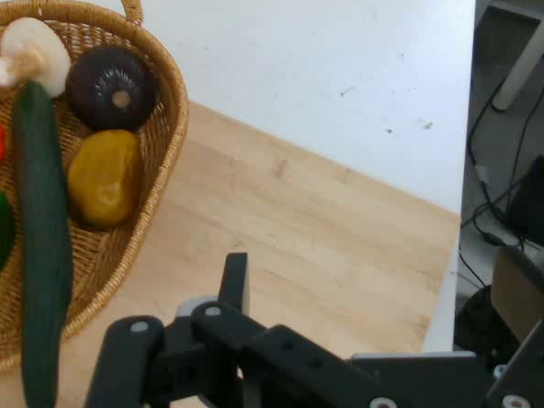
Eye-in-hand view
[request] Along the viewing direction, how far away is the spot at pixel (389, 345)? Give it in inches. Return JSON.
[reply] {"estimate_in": 19.5}
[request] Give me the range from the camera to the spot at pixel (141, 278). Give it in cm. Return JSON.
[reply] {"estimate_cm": 50.0}
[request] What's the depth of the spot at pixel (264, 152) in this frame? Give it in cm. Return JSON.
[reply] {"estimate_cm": 58.3}
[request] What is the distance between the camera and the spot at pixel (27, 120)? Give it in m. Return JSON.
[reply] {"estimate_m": 0.511}
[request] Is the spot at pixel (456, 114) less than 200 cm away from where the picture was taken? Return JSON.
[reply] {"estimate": true}
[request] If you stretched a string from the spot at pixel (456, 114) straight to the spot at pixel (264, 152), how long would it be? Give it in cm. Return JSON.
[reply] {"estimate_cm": 23.2}
